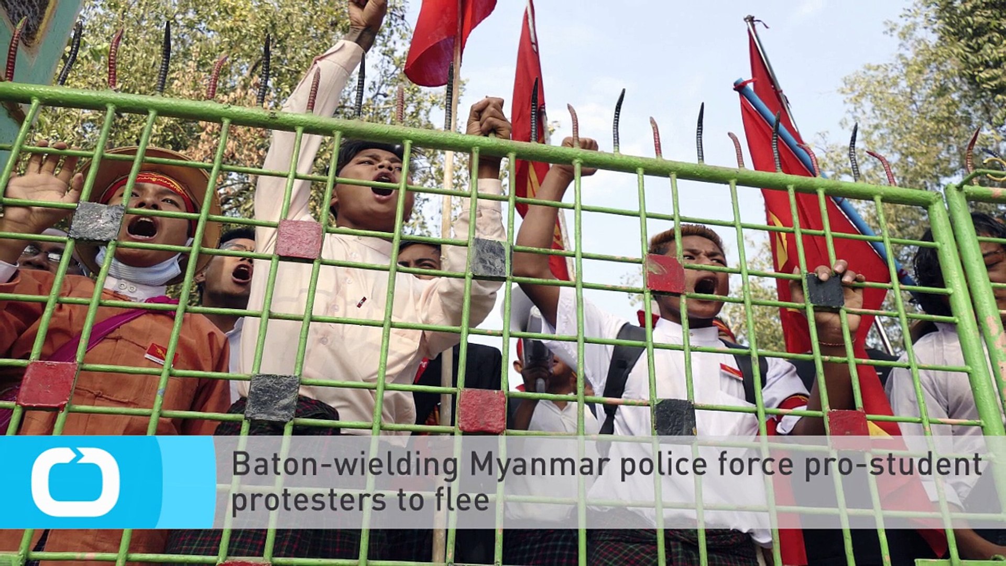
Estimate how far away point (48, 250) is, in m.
3.201
